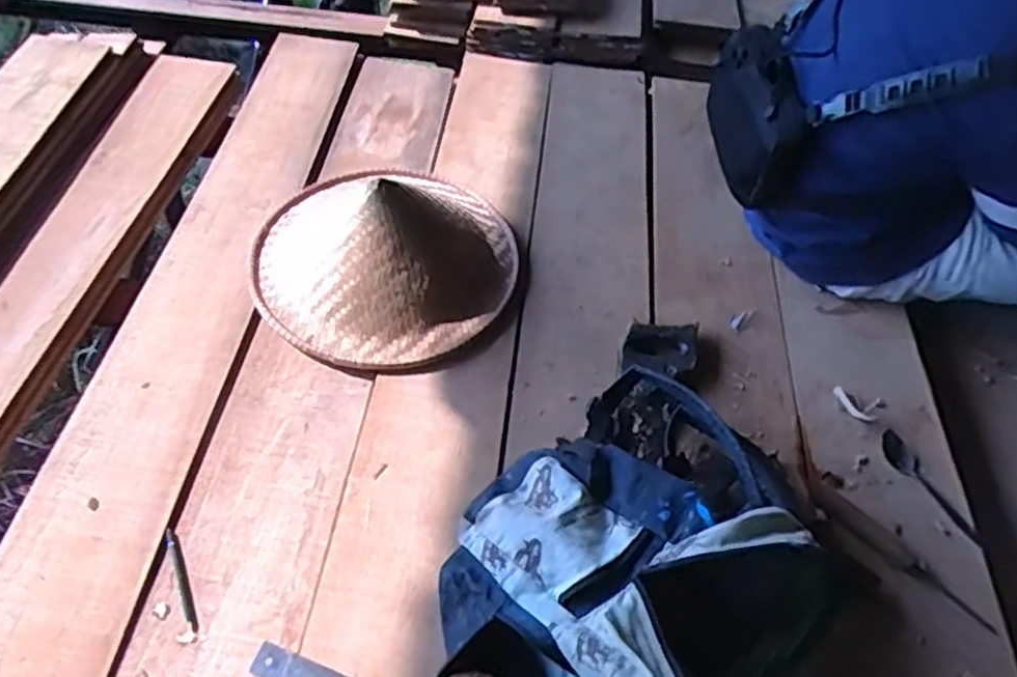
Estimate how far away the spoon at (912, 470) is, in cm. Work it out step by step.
Edge pixels: (881, 434), (982, 546)
Physical size across the view ≈ 19.0 cm
Apparent size = √((982 - 881)² + (546 - 434)²) = 151 px
Focal length ≈ 730 px
Depth = focal length · physical size / apparent size = 730 · 19.0 / 151 = 91.9 cm
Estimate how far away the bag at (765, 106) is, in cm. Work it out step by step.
Edge pixels: (734, 31), (778, 195)
Physical size across the view ≈ 24.6 cm
Apparent size = √((778 - 734)² + (195 - 31)²) = 170 px
Depth = focal length · physical size / apparent size = 730 · 24.6 / 170 = 105.6 cm
